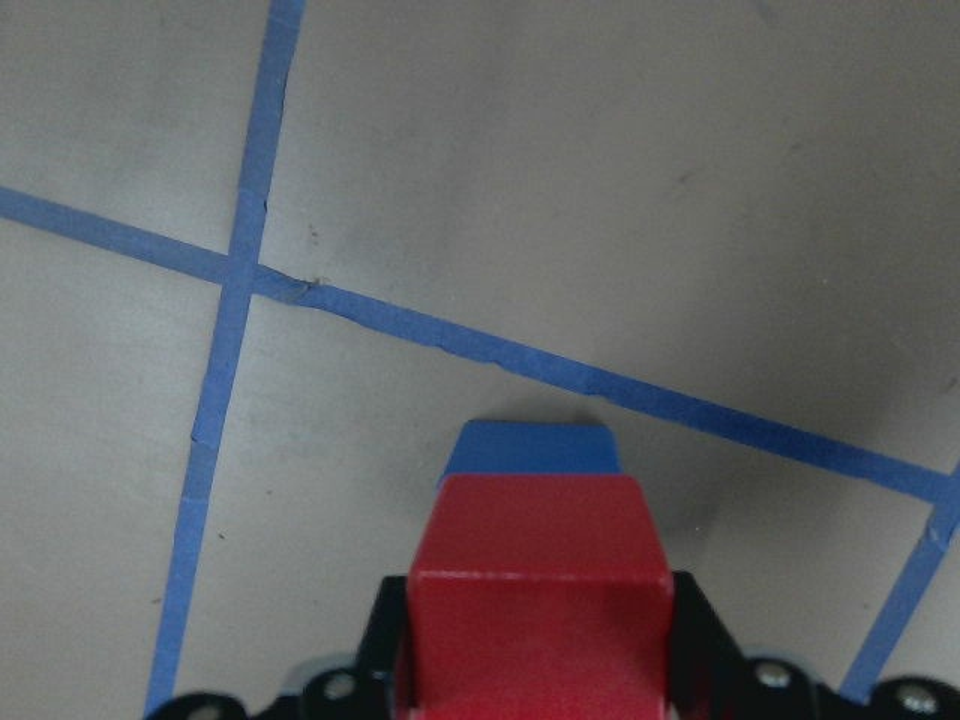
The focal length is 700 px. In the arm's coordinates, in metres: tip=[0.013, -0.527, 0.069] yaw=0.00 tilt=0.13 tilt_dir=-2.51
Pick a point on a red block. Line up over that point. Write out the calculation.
Red block: at (542, 581)
Going straight down, the gripper lands at: (534, 611)
Error right in the picture: about 0.002 m
Error up in the picture: about 0.019 m
Picture right, in the arm's axes = (cos(yaw), sin(yaw)) = (cos(0.00), sin(0.00)) = (1.000, 0.000)
Picture up, in the arm's axes = (-sin(yaw), cos(yaw)) = (0.000, 1.000)
Move = error right * picture right + error up * picture up = 0.002 * (1.000, 0.000) + 0.019 * (0.000, 1.000) = (0.002, 0.019) m
Goal = tip + move = (0.013, -0.527) + (0.002, 0.019) = (0.015, -0.508) m
Distance to move = sqrt(0.002^2 + 0.019^2) = 0.019 m
Lined up before the move (within 0.02 m)? 0.019 < 0.02, so yes
